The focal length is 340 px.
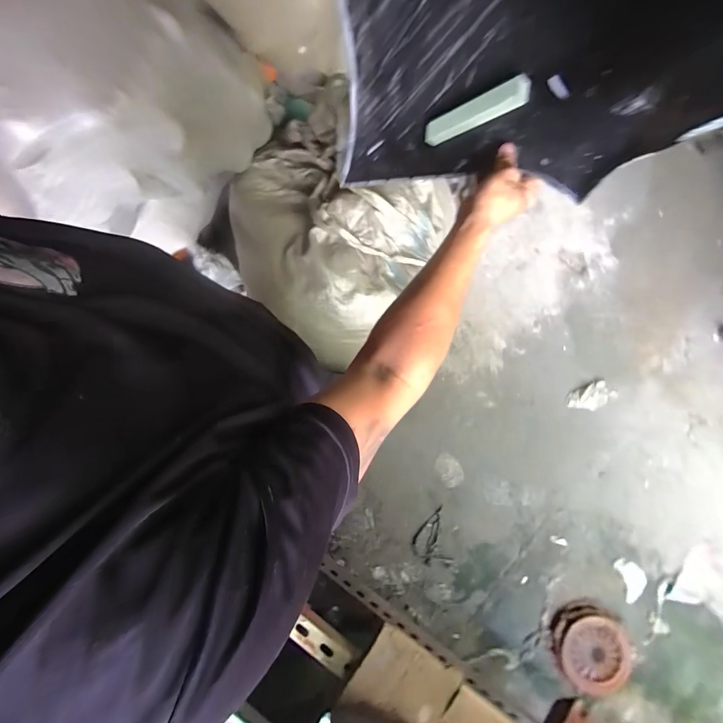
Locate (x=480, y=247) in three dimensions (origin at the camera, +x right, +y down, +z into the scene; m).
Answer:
(0.144, -0.138, 0.411)

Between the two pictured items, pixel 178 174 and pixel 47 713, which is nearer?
pixel 47 713

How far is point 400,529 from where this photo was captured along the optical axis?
52.05 inches

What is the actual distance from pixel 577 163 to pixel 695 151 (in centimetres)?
183.5

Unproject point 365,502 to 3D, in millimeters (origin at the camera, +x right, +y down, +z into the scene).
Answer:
(15, 558, 1347)

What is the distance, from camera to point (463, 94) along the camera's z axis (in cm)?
50.1

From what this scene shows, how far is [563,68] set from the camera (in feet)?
1.335

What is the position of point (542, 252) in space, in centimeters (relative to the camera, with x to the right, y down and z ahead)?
(81.9, -49.3, 154.1)

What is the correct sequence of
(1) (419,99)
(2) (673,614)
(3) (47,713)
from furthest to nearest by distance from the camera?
1. (2) (673,614)
2. (1) (419,99)
3. (3) (47,713)

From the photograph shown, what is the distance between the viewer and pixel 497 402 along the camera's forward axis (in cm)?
138.9

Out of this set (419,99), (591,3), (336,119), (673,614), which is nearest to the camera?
(591,3)

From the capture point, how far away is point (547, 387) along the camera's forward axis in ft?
4.619

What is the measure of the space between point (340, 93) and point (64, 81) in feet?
1.768

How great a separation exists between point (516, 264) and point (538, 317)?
259 millimetres

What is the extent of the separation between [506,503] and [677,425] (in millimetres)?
795

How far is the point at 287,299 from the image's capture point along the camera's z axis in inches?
35.12

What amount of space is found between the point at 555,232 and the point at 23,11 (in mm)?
1745

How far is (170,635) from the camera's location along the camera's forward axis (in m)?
0.143

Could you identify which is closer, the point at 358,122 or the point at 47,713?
the point at 47,713

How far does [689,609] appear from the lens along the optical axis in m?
1.261

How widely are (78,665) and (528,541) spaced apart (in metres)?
1.471

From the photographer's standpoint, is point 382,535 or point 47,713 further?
point 382,535

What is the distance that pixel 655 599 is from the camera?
4.196 feet
